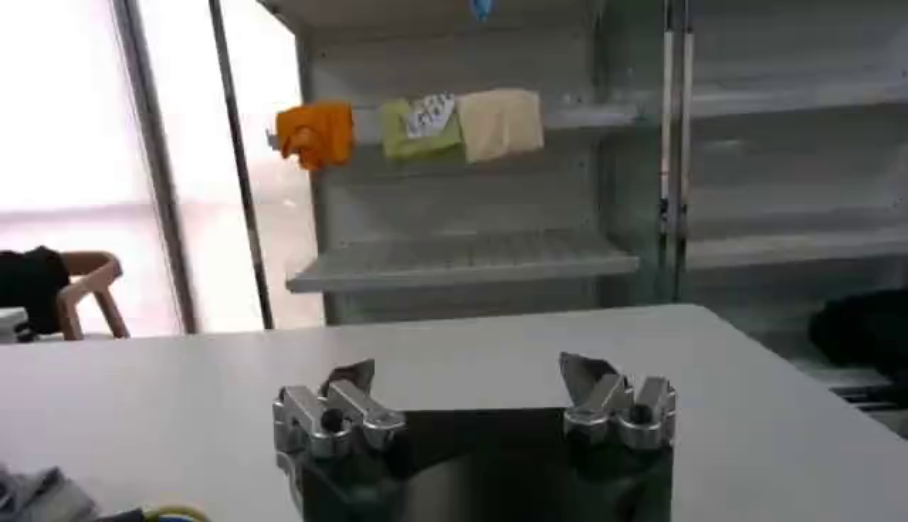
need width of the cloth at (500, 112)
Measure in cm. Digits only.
18.5

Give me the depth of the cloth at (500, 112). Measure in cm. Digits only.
111.5

